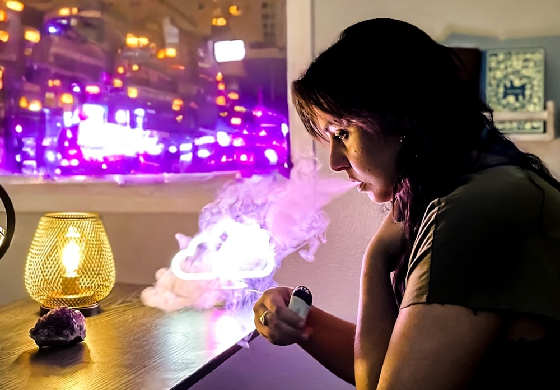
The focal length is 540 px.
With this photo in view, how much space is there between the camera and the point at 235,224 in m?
1.40

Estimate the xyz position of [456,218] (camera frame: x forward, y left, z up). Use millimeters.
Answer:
(700, -229, -31)

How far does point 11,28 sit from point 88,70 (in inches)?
12.7

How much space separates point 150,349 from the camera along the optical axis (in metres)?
1.05

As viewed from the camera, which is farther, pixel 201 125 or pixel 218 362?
pixel 201 125

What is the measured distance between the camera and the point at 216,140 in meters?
1.57

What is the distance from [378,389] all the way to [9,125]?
1.53 meters

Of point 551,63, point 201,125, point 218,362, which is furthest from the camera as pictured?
point 201,125

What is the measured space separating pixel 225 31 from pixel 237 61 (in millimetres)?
97

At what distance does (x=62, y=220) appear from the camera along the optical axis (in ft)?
4.36

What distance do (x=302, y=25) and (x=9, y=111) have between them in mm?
1003

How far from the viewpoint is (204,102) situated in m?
1.58

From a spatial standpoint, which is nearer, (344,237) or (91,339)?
(91,339)

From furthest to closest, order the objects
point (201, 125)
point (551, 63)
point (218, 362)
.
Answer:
point (201, 125) > point (551, 63) > point (218, 362)

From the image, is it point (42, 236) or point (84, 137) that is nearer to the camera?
point (42, 236)

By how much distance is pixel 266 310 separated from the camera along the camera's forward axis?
3.41 feet

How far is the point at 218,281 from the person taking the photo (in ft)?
4.49

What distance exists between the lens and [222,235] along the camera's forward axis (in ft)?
4.69

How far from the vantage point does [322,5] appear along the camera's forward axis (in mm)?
1479

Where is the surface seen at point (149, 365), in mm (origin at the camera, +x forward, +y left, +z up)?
(964, 234, -306)

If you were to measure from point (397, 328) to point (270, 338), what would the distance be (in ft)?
1.16

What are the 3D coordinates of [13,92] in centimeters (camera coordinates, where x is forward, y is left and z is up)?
(176, 87, 34)

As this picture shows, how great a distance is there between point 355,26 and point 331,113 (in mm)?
141
